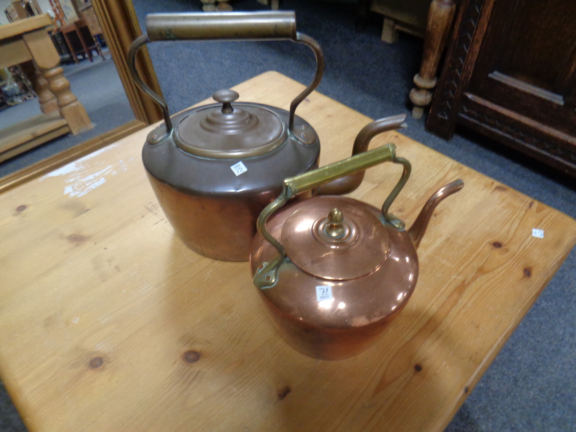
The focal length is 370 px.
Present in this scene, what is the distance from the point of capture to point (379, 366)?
1.90 feet

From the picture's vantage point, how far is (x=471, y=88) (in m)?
1.44

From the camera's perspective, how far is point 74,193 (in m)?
0.83

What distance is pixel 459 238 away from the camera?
75 centimetres

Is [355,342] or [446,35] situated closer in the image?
[355,342]

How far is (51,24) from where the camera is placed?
4.55ft

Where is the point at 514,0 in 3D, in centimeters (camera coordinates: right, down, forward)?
(72, -68, 118)

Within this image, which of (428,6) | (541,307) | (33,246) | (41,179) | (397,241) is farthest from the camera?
(428,6)

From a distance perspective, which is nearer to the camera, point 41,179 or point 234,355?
point 234,355

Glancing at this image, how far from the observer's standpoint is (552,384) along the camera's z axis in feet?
3.22

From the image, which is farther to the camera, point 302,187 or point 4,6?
point 4,6

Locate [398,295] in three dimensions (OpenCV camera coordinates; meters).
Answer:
(0.13, 0.10, 0.46)

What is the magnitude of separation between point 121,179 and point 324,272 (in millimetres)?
607

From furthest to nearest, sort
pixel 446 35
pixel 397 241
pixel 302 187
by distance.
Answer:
pixel 446 35 > pixel 397 241 > pixel 302 187

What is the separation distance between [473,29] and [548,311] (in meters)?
0.95

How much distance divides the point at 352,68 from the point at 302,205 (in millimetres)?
1805

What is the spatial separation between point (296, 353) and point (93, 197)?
22.1 inches

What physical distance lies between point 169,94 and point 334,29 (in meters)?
1.20

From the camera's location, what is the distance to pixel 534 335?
1.07m

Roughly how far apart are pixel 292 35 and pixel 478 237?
20.7 inches

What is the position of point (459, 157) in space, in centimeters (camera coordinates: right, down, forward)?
(72, -25, 157)

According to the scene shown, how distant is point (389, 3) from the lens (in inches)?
83.6

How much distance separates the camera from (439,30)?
4.64ft
